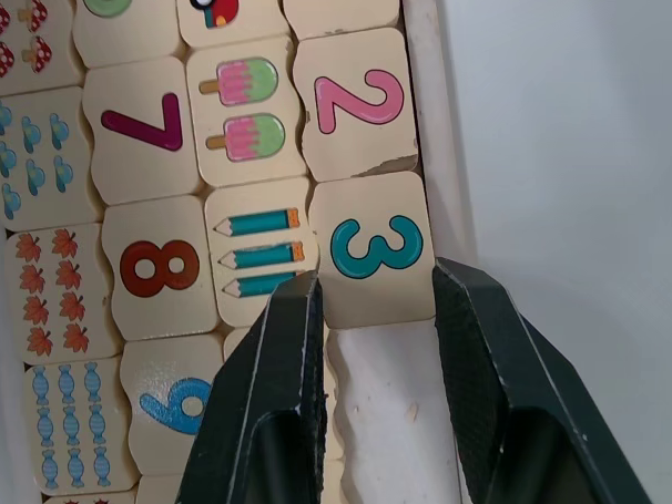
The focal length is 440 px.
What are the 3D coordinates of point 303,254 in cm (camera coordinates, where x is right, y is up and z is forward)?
(-0.8, -0.1, 10.9)

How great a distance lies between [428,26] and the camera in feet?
0.35

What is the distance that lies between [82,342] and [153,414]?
0.089 ft

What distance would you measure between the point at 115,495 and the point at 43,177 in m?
0.09

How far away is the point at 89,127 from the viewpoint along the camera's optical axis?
0.11 meters

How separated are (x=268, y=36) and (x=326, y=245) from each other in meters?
0.06

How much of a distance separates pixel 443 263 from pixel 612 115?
0.06 m

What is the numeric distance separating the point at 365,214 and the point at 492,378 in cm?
5.3

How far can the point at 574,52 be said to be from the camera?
0.11m

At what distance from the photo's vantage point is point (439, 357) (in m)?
0.11

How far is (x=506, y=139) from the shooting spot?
0.11m

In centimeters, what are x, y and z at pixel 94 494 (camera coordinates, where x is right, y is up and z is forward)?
(-6.6, -6.6, 11.7)

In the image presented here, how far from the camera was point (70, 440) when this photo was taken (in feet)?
0.38

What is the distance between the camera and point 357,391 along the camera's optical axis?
10.9 cm

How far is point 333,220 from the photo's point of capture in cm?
10.7

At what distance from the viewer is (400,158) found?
0.347 ft

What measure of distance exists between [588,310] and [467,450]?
0.177 ft

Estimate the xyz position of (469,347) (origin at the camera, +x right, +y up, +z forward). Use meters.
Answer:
(0.023, -0.016, 0.074)
